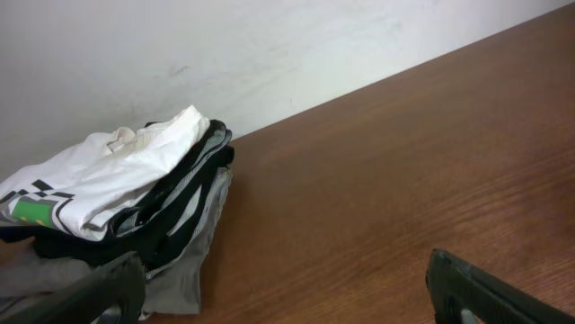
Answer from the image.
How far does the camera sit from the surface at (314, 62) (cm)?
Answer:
60.8
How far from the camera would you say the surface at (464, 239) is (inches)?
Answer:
10.7
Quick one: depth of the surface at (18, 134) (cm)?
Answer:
53.8
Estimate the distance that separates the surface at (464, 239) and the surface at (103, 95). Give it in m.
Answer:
0.613
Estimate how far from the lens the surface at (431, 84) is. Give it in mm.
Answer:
565
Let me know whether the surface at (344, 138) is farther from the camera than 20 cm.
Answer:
yes
